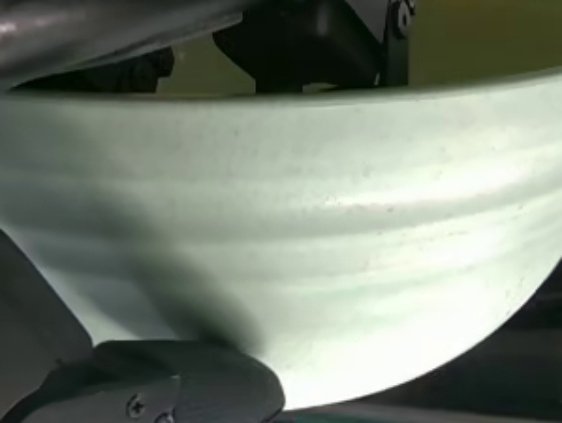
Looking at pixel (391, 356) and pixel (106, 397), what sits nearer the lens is pixel (106, 397).
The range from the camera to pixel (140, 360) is 9.0 cm.
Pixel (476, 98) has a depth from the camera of 8.4 cm.
